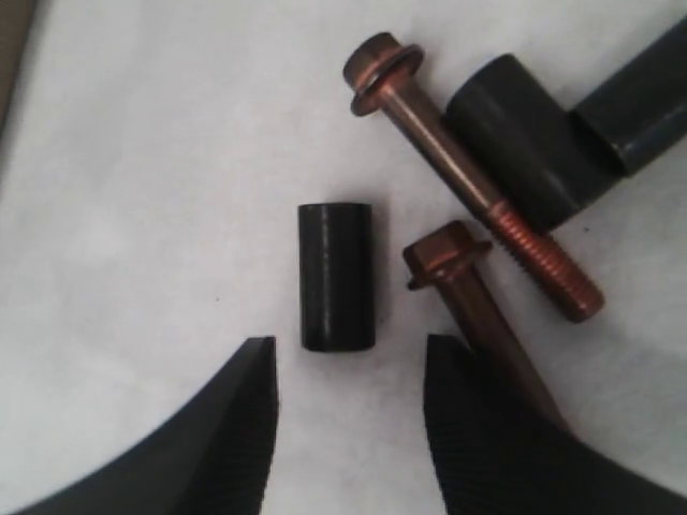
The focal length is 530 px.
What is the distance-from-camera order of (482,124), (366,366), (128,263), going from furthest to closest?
(128,263) → (366,366) → (482,124)

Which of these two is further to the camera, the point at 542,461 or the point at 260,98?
the point at 260,98

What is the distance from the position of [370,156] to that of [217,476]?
0.261 feet

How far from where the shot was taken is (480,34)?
0.12 metres

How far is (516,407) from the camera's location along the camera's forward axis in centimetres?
8.6

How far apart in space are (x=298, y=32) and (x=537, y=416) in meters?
0.10

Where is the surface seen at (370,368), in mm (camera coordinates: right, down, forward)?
(6, 33, 129)

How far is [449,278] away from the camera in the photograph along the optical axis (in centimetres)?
11.1

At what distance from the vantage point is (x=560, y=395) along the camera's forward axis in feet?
0.38

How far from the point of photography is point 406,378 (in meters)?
0.13

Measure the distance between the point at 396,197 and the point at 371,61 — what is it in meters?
0.03

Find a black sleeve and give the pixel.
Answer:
(337, 277)

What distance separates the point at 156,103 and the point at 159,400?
8.3cm

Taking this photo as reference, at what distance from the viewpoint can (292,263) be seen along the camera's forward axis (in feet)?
0.44

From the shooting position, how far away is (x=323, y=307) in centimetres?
11.6

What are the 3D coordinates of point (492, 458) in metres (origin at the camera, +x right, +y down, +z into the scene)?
(0.020, 0.031, 0.073)

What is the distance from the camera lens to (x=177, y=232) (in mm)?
146

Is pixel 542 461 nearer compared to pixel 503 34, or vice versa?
pixel 542 461
